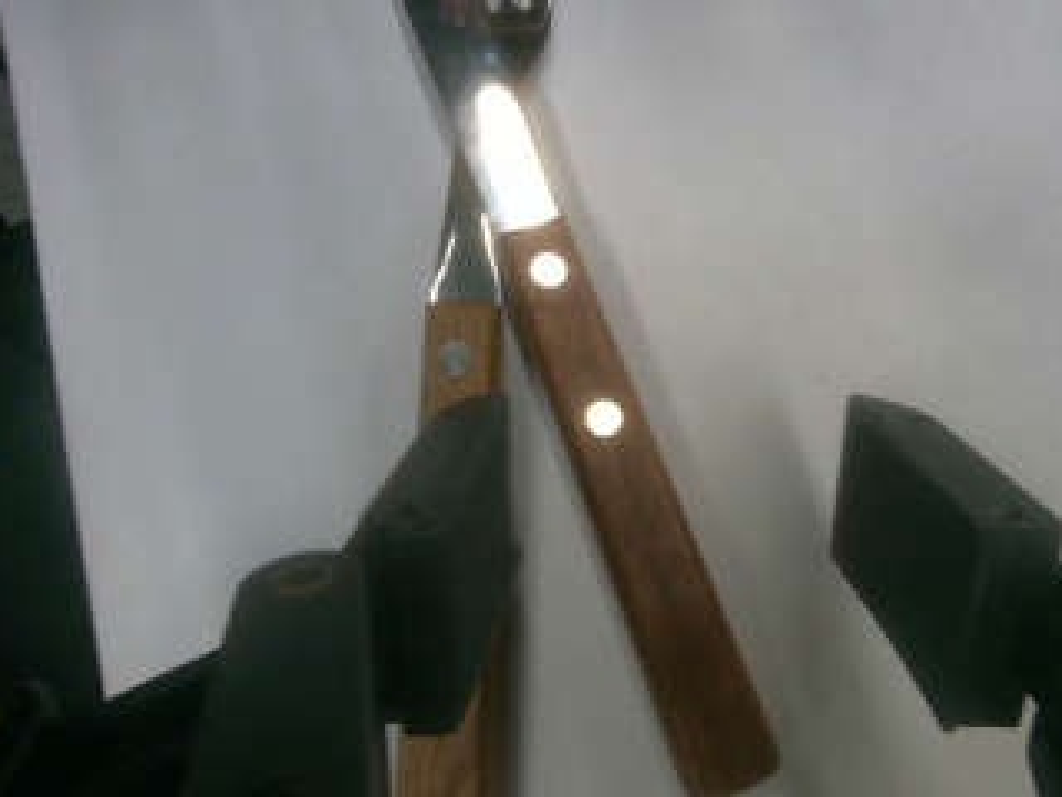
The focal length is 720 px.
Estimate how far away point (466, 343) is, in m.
0.123
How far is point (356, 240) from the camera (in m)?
0.142
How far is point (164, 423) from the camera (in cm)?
14.0
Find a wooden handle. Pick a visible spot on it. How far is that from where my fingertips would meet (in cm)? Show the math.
Where the fingertips would meet: at (666, 440), depth ≈ 11.2 cm
Wooden handle: at (715, 728), depth ≈ 11.1 cm
Ahead = object depth − fingertip depth = 11.1 − 11.2 = -0.1 cm
Right of the fingertips ≈ 0.7 cm
Down from the fingertips ≈ 4.4 cm
Straight-line distance = √(ahead² + right² + down²) = √((-0.1)² + 0.7² + 4.4²) = 4.5 cm
